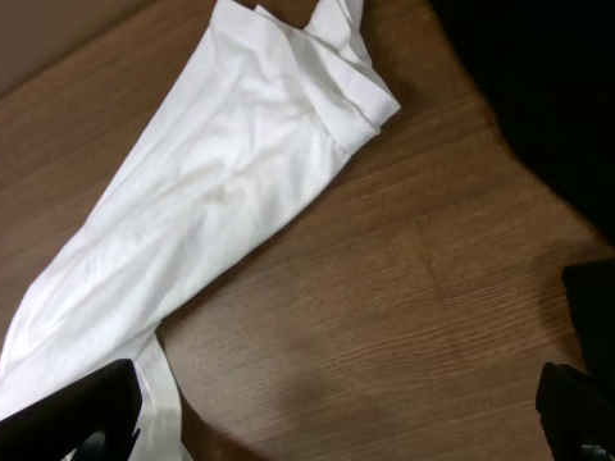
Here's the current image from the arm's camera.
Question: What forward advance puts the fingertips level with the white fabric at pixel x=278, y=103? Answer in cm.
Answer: 25.1 cm.

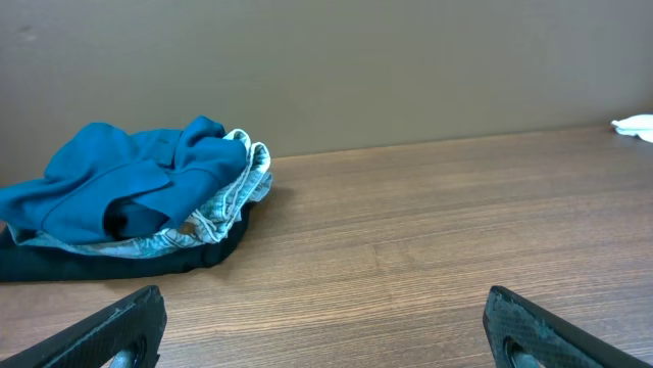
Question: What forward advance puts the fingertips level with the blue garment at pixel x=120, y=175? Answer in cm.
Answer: 24.2 cm.

